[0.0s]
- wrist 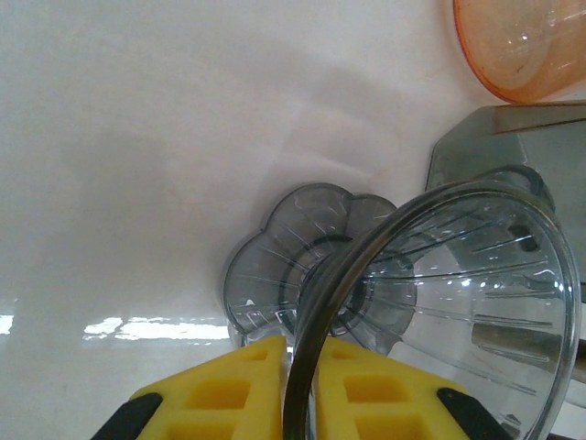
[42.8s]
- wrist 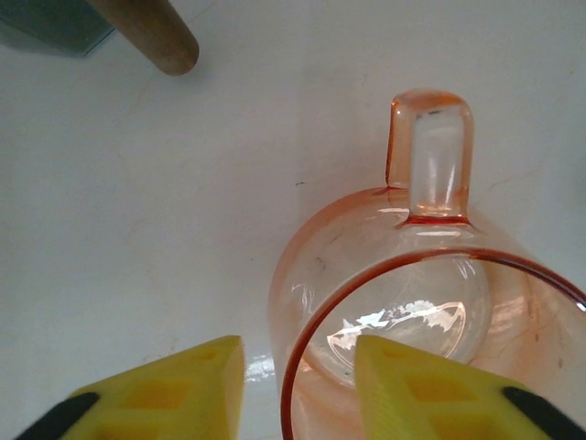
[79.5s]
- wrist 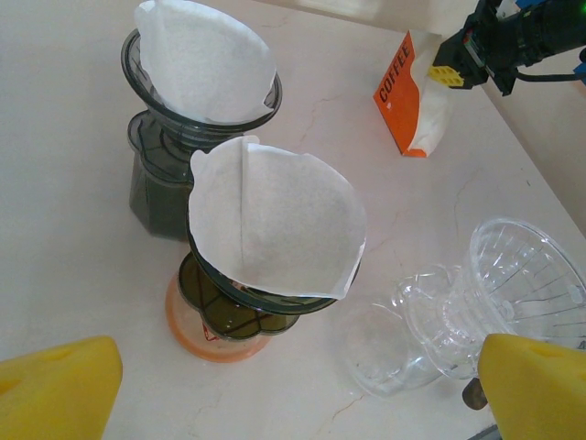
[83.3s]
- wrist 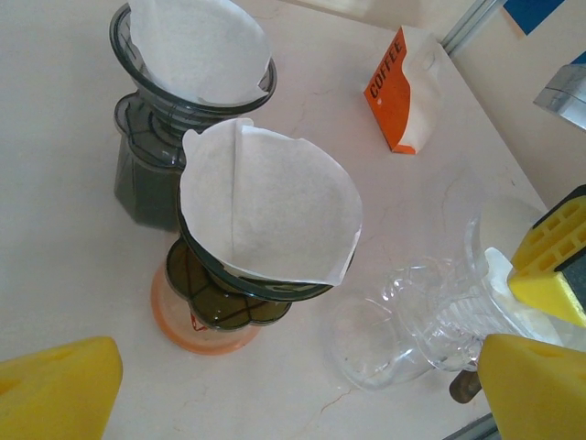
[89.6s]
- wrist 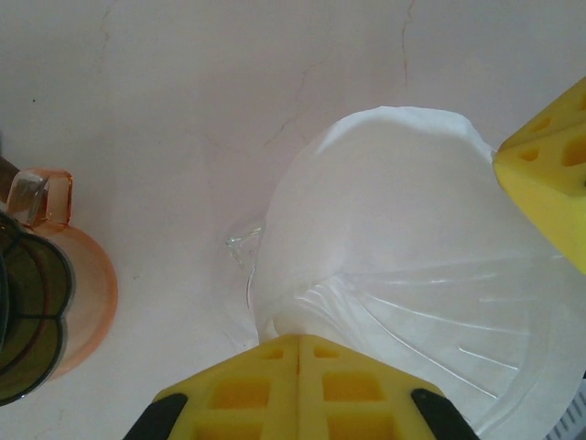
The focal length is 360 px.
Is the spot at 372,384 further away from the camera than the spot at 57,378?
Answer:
nope
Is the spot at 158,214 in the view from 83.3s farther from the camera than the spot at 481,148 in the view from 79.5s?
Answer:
nope
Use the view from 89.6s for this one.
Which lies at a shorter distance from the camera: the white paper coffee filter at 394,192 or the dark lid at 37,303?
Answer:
the white paper coffee filter
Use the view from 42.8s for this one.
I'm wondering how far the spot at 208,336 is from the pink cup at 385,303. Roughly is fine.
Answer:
0.08 metres
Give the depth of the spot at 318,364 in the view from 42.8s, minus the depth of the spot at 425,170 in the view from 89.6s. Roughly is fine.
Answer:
0.04 metres
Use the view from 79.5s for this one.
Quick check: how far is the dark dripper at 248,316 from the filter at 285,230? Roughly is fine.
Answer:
0.06 metres
